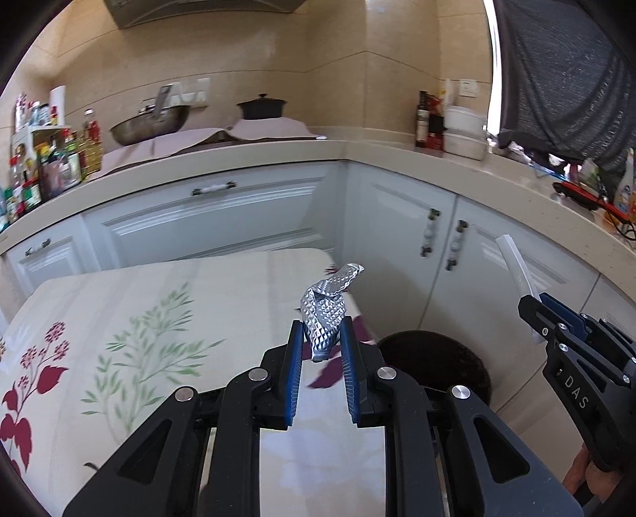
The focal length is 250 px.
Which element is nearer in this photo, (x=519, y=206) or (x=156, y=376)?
(x=156, y=376)

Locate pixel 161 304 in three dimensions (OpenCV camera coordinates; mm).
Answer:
(-236, 55, 301)

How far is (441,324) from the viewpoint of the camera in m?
0.564

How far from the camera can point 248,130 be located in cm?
64.9

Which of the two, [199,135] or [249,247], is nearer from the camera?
[199,135]

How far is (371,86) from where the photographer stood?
68.3 cm

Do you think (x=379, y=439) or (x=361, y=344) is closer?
(x=361, y=344)

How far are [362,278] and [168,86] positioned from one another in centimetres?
82.6

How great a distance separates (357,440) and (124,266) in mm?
704

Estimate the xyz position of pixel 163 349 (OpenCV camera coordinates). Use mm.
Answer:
(-187, 98, 234)

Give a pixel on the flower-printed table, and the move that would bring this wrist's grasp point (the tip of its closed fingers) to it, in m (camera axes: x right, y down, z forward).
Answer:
(158,310), offset (-0.232, 0.028, 0.159)

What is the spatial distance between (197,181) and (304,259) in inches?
14.58

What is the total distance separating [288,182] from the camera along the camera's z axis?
0.674 metres

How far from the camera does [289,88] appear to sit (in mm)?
972

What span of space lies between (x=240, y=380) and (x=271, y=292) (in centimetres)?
26.9

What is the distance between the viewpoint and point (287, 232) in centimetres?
75.4

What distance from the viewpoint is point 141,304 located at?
0.295 m

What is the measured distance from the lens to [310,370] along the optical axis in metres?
0.230
